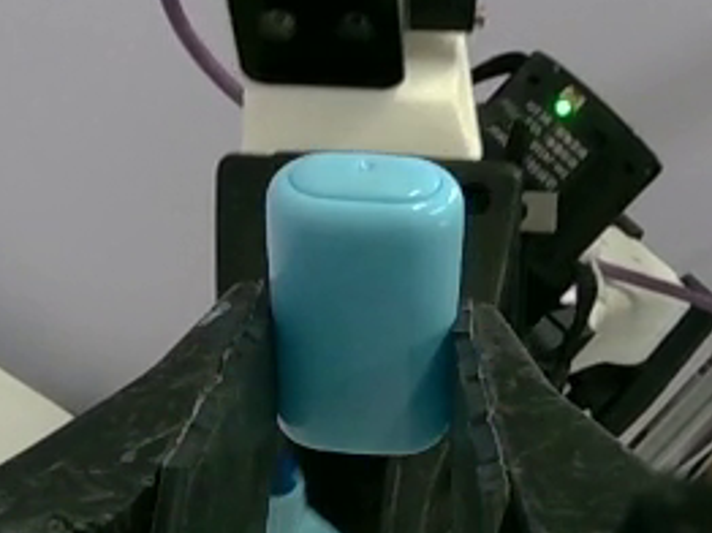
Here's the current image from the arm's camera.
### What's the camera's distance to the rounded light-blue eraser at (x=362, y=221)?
roughly 0.129 metres

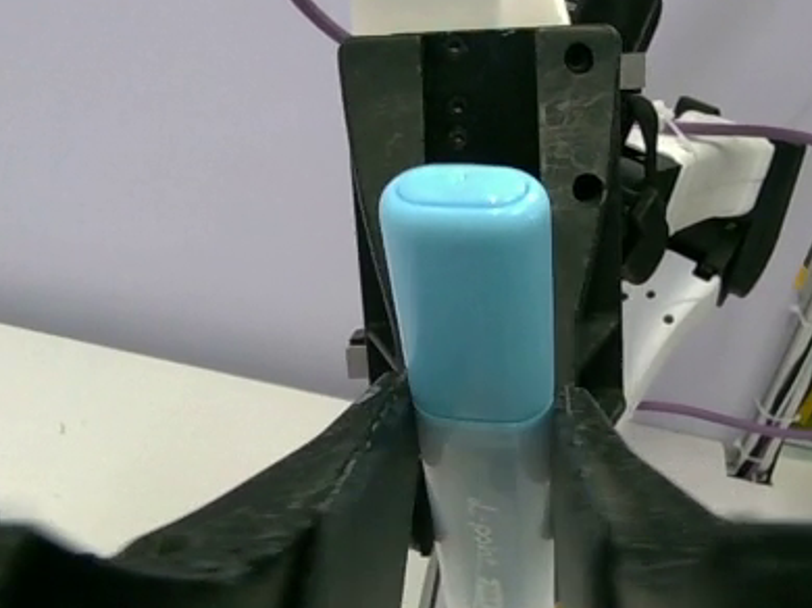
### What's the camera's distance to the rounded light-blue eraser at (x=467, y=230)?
roughly 0.111 metres

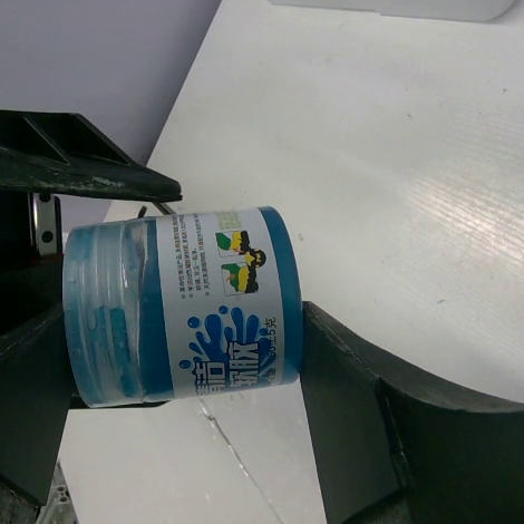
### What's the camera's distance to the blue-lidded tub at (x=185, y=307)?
roughly 0.125 metres

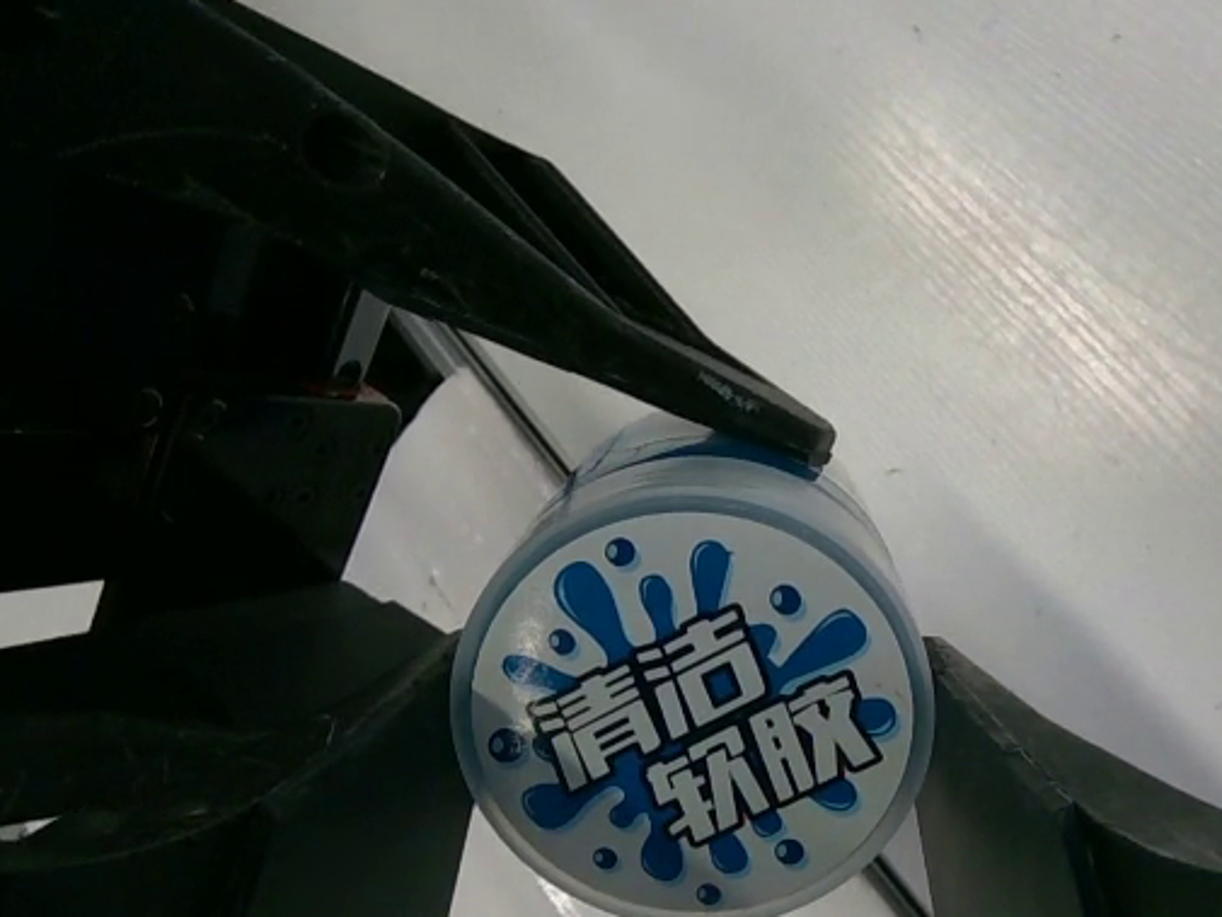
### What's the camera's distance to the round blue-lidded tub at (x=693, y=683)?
roughly 0.125 metres

